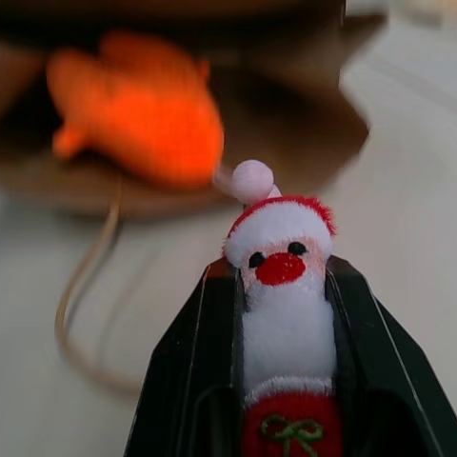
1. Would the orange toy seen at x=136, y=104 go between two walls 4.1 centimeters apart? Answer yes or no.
No
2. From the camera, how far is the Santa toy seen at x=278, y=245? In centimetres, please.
8.3 centimeters
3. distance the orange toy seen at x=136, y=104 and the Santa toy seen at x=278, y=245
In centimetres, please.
11.9 centimeters
